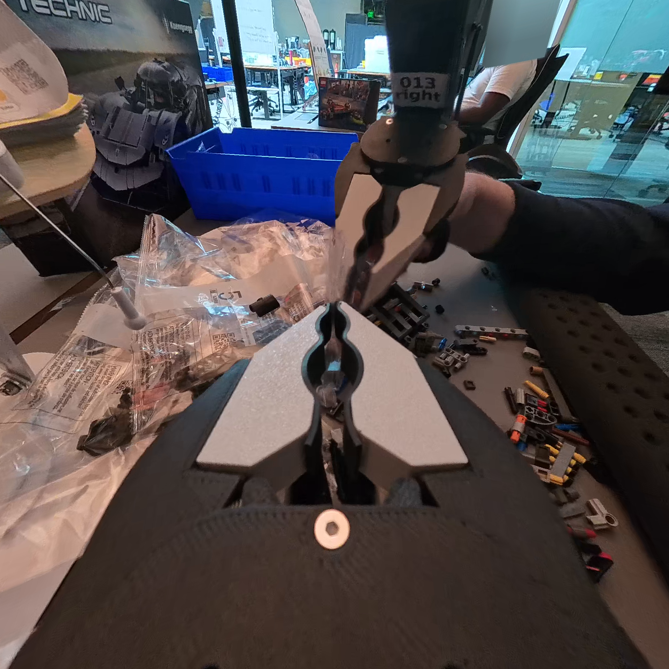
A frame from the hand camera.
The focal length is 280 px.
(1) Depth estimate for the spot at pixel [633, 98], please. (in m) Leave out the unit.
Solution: 3.250
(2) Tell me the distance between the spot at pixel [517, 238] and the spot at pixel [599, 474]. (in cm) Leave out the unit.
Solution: 23.1
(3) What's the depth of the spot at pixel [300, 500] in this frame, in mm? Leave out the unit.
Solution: 179
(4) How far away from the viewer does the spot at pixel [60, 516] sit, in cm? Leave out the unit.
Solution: 16.7
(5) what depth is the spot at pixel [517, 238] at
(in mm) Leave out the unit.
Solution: 307
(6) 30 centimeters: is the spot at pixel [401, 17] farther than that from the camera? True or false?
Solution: false
